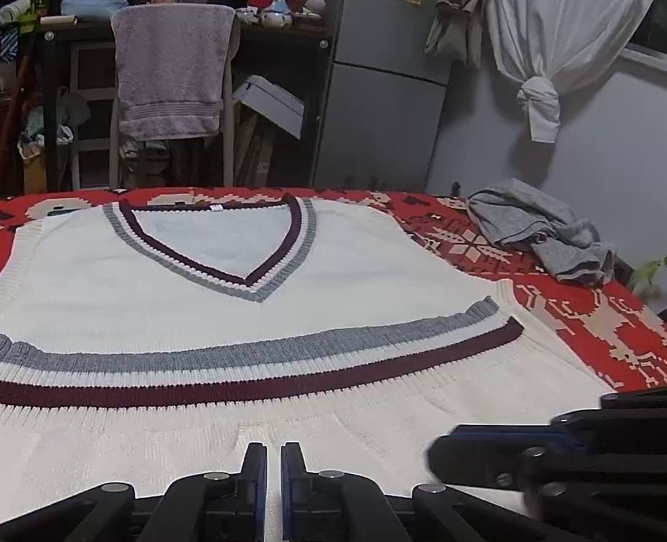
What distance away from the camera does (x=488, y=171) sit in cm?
169.4

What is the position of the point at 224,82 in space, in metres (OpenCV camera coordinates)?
(-0.268, -0.502, 1.124)

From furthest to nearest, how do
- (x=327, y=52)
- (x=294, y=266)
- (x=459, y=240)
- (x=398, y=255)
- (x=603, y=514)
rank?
(x=327, y=52) > (x=459, y=240) > (x=398, y=255) > (x=294, y=266) > (x=603, y=514)

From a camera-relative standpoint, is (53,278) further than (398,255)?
No

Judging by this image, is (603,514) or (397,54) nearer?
(603,514)

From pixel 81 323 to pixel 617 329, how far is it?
0.468 m

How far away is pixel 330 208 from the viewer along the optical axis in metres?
0.488

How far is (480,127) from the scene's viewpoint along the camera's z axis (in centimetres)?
169.7

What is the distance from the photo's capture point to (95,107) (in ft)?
5.184

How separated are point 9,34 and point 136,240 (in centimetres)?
146.5

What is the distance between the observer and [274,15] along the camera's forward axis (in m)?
1.485

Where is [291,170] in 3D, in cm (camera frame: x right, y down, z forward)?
(-15.9, -39.8, 179.7)

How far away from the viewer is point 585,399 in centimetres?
27.2

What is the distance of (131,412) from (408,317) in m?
0.196

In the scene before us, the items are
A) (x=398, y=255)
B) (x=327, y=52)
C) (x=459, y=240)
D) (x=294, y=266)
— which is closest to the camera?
(x=294, y=266)

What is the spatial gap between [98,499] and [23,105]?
175.4 cm

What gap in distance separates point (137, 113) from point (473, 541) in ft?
4.039

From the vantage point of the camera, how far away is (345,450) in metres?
0.203

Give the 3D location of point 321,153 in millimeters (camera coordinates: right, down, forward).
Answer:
(-39, -438, 1693)

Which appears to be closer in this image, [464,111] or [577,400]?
[577,400]

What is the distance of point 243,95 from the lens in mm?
1528

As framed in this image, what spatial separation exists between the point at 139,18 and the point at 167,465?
1149 mm

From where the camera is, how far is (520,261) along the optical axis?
496 mm
